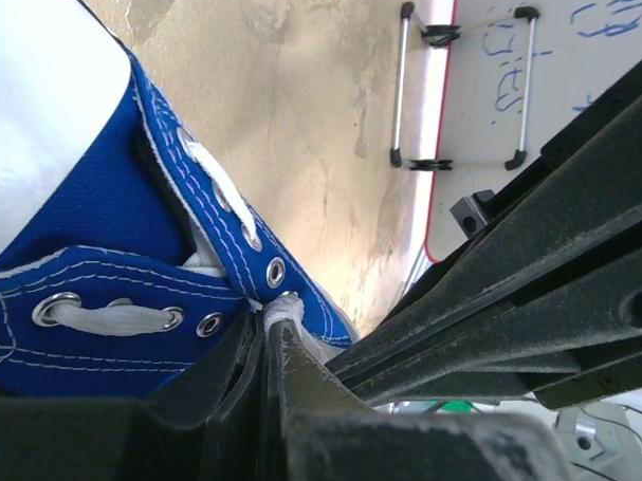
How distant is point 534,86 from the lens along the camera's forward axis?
455mm

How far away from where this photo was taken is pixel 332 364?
0.385 feet

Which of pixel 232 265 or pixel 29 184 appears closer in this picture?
pixel 29 184

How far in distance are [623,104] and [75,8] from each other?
129mm

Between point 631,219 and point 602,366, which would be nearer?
point 631,219

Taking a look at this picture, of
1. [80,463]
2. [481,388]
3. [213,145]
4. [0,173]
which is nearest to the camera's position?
[80,463]

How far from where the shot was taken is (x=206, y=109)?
0.613 feet

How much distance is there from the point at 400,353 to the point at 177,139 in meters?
0.075

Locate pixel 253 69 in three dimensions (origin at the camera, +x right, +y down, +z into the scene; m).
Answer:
(-0.033, -0.082, 0.216)

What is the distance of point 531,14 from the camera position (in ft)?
1.488

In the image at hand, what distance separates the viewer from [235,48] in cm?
20.0

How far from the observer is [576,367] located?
0.134 m

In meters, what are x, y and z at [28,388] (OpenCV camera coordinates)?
(-0.063, 0.032, 0.093)

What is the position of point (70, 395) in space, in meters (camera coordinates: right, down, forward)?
(-0.059, 0.037, 0.102)

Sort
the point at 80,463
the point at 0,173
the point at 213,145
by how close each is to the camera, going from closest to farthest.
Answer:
1. the point at 80,463
2. the point at 0,173
3. the point at 213,145

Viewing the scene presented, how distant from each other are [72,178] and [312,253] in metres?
0.230

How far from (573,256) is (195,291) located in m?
0.093

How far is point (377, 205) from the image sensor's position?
0.448 meters

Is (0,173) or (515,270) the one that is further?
(515,270)

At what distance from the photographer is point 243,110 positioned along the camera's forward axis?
0.212m

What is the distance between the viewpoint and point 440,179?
1.909 feet

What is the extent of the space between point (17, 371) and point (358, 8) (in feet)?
1.072
